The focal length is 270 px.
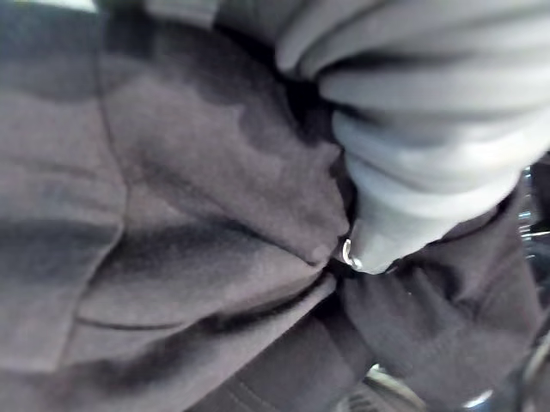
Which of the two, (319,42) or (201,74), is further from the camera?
(201,74)

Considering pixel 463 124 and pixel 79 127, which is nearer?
pixel 463 124

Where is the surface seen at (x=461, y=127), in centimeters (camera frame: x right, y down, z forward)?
(4.4, -2.3, 6.5)

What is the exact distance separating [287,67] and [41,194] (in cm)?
9.0

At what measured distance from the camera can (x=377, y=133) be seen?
7.9 centimetres

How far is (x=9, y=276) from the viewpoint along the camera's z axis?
3.01 inches

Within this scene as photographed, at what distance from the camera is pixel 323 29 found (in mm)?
63

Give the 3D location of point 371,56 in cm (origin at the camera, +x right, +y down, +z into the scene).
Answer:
(2.2, -4.0, 6.4)

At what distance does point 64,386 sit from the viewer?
88 mm

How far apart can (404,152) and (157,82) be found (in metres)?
0.081

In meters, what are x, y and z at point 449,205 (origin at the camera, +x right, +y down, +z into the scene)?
(0.053, -0.005, 0.084)

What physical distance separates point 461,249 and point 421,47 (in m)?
0.067

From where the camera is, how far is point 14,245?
8.3 cm

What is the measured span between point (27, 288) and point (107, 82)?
7.0 centimetres

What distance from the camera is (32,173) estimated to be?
0.285 feet

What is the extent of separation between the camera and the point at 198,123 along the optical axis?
0.307 ft

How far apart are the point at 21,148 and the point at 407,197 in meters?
0.125

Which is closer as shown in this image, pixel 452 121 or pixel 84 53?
pixel 452 121

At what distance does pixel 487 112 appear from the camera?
0.061 m

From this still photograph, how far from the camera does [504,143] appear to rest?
6.9 cm
